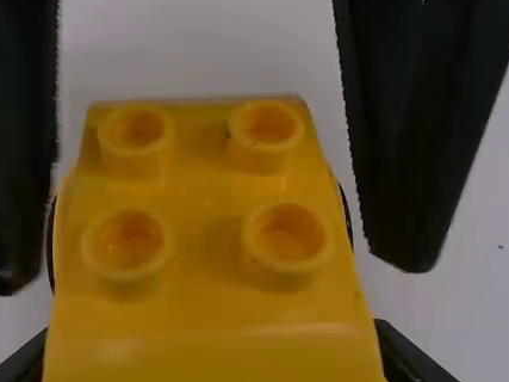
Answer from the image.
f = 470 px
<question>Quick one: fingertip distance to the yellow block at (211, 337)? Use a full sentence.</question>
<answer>The Euclidean distance from the gripper fingertips to the yellow block is 51 mm.</answer>
